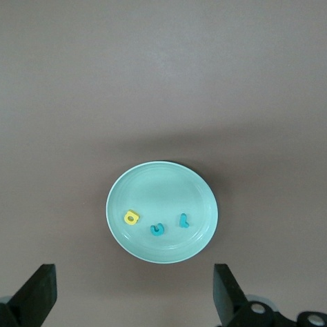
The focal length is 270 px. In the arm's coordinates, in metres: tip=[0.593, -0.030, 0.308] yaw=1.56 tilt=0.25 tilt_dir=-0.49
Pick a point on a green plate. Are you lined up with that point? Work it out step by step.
Green plate: pixel (137, 180)
Where the gripper would land: (167, 149)
Gap right in the image ~ -0.054 m
Gap up in the image ~ -0.056 m
Image right, in the arm's axes = (cos(yaw), sin(yaw)) = (cos(1.56), sin(1.56)) = (0.011, 1.000)
Image up, in the arm's axes = (-sin(yaw), cos(yaw)) = (-1.000, 0.011)
Move = gap right * image right + gap up * image up = -0.054 * (0.011, 1.000) + (-0.056) * (-1.000, 0.011) = (0.055, -0.055) m
Goal = tip + move = (0.593, -0.030) + (0.055, -0.055) = (0.648, -0.085) m
Length of the move = sqrt(0.055**2 + (-0.055)**2) = 0.078 m
Lined up (within 0.02 m)? 0.078 >= 0.02, so no
